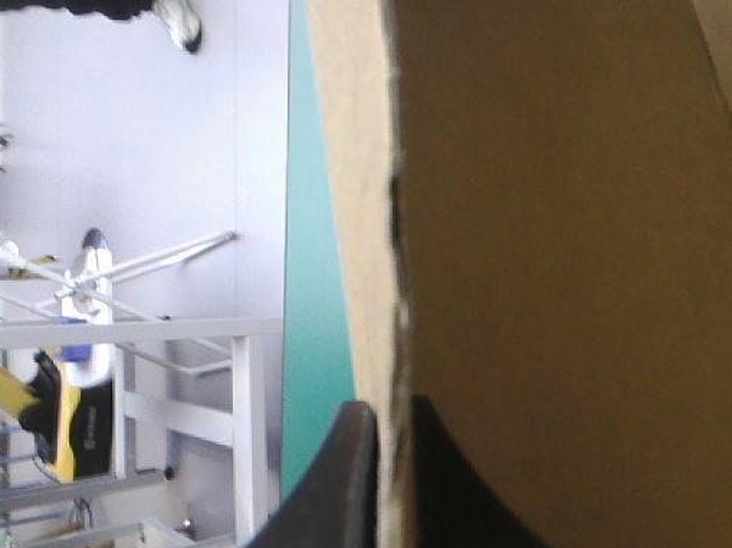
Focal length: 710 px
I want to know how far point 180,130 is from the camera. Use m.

Somewhere near 2.434m.

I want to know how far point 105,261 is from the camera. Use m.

Somewhere near 2.241m.

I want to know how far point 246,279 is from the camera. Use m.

Somewhere near 2.102m.

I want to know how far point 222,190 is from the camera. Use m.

Somewhere near 2.216m.

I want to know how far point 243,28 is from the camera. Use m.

Somewhere near 2.126m.

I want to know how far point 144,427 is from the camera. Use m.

Somewhere near 2.678m.

